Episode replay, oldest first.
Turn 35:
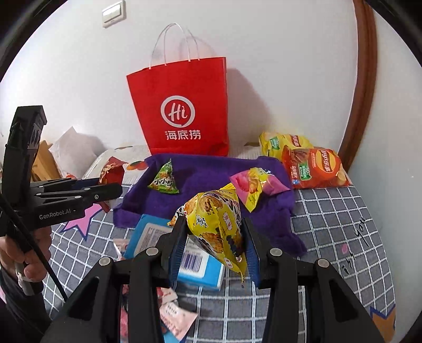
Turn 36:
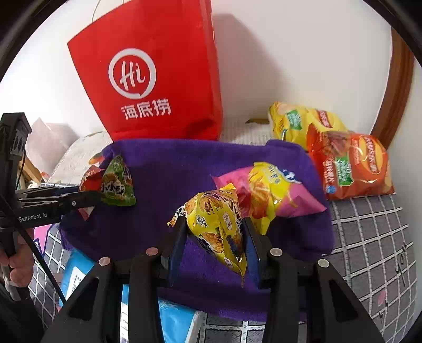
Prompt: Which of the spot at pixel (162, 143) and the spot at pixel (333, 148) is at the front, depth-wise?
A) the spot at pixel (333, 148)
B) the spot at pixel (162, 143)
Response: A

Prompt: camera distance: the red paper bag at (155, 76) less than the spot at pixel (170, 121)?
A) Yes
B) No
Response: A

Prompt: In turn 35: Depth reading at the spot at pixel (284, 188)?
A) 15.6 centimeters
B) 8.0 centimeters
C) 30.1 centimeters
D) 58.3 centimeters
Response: C

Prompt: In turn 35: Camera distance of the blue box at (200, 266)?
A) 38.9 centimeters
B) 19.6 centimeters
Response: B

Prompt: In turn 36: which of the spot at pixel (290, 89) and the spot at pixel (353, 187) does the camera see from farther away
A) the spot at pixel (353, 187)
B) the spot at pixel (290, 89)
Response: B

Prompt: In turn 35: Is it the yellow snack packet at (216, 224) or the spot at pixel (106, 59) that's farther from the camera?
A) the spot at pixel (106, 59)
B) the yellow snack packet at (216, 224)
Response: A

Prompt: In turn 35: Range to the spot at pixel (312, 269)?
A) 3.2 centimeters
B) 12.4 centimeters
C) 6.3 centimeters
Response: C

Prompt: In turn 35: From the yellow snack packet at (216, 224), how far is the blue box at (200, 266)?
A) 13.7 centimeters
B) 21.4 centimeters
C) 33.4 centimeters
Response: A

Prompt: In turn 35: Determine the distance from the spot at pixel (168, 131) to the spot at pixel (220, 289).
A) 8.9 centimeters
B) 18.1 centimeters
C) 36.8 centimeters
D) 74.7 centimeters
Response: C

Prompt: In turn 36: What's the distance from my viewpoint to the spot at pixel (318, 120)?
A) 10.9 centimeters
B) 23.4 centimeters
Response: B

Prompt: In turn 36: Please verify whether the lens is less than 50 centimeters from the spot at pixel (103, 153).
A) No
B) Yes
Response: B

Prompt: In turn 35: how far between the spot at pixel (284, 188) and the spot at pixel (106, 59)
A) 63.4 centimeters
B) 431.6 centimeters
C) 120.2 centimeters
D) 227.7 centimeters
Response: A

